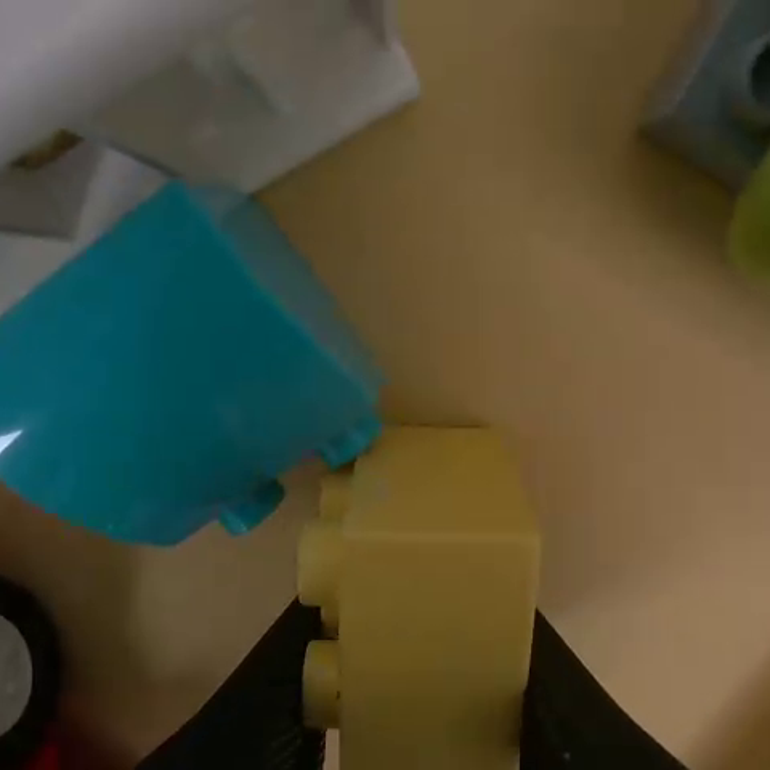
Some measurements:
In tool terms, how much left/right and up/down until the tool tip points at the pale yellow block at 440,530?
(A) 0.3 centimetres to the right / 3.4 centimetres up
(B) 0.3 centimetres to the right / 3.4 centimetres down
A
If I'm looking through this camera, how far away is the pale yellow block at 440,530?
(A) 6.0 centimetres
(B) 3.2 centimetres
A
